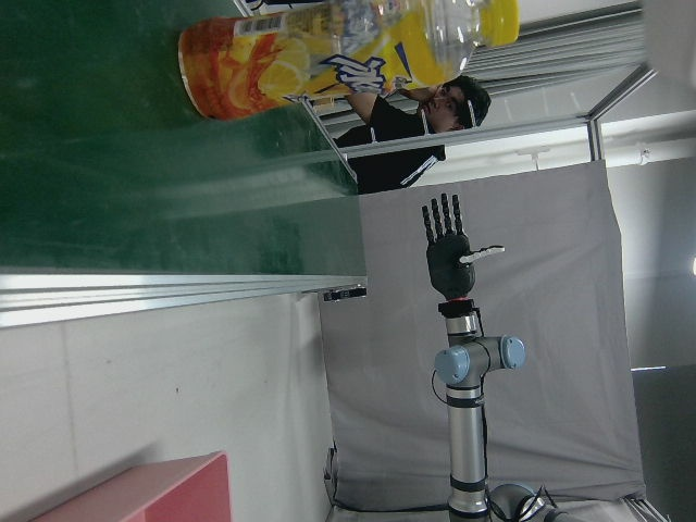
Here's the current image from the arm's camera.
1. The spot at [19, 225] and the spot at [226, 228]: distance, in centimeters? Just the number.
20.1
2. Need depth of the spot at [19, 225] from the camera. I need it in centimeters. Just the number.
17.5
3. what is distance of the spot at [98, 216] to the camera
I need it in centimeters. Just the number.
22.1
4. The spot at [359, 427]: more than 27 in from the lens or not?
yes
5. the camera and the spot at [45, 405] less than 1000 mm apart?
yes
